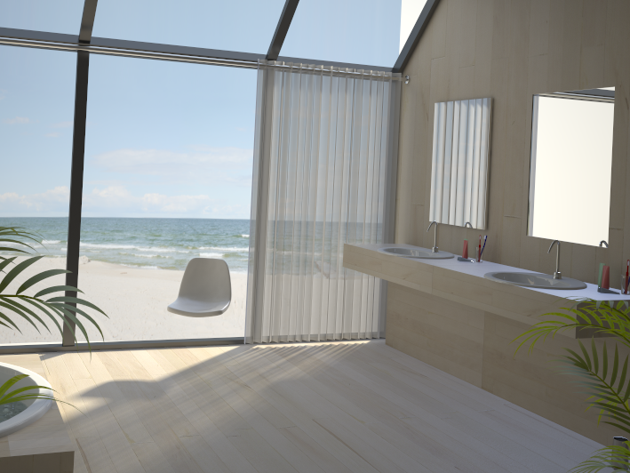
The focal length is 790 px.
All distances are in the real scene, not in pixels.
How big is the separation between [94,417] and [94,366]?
39.1 inches

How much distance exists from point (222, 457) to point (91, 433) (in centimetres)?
69

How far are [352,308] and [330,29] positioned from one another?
1093 centimetres

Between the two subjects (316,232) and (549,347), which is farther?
(316,232)

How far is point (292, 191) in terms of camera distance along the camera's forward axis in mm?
5828

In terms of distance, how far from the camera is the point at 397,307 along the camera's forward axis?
6.04 m

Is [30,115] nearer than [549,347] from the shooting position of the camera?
No

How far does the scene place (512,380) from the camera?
4847 mm

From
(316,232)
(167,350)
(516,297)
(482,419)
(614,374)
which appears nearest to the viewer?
(614,374)

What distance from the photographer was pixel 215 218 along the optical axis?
628 inches

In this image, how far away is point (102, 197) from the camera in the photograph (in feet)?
50.4

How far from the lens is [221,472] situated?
11.5 ft

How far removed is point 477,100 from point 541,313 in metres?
1.82

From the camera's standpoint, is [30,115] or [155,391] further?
[30,115]

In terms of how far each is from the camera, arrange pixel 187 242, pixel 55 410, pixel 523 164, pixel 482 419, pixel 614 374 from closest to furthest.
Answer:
pixel 614 374, pixel 55 410, pixel 482 419, pixel 523 164, pixel 187 242

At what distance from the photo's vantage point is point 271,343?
19.7 ft

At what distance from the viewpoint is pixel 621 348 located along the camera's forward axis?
13.4ft

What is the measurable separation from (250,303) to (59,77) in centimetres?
1068

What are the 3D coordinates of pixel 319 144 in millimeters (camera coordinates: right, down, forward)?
(34, -695, 5924)

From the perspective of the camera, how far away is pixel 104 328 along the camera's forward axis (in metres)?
15.6

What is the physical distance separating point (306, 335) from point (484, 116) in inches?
82.6

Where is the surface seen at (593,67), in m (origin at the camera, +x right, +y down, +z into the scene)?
(1.54, -0.94, 4.38)

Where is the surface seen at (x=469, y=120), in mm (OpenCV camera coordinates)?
(1054, -793, 5380)
